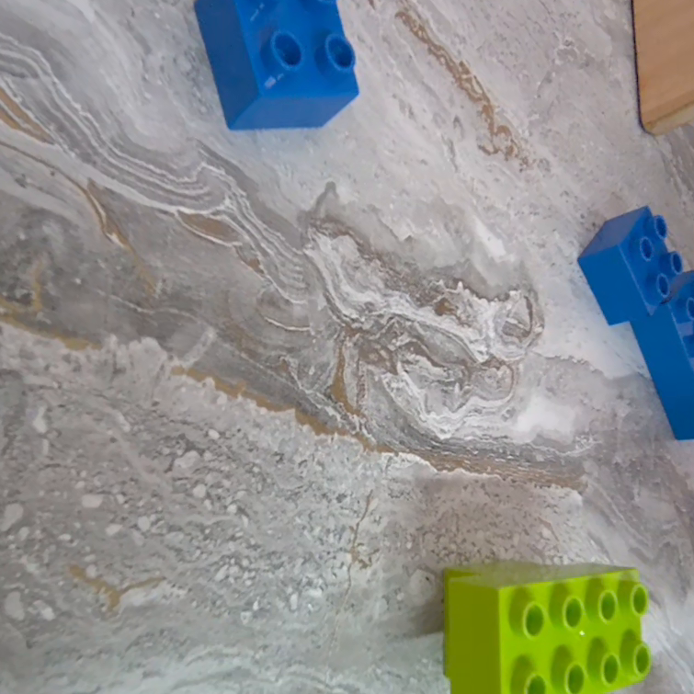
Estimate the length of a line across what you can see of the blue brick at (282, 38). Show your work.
True size ≈ 3.6 cm
Opposite edges: (208, 57), (341, 24)
Size in the image = sqrt((341 - 208)^2 + (57 - 24)^2) = 137 px
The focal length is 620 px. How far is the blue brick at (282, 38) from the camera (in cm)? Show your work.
Distance from the camera = focal length * true size / size in the image = 620 * 3.6 / 137 = 16.3 cm
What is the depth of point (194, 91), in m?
0.16
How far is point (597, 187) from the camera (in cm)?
26.8
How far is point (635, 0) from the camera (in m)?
0.30
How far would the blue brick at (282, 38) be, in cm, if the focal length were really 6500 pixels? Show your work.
Distance from the camera = focal length * true size / size in the image = 6500 * 3.6 / 137 = 170.8 cm
